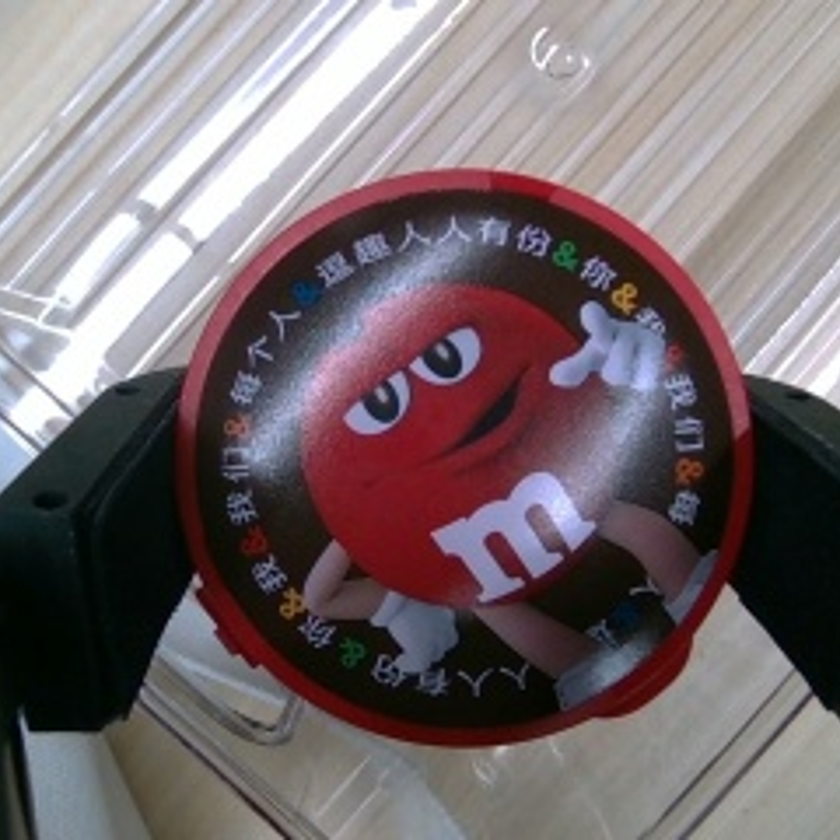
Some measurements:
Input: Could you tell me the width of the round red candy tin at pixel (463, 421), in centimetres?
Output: approximately 6 cm
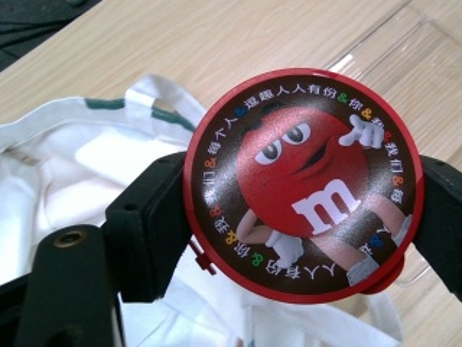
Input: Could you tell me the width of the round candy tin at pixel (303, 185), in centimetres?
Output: approximately 6 cm
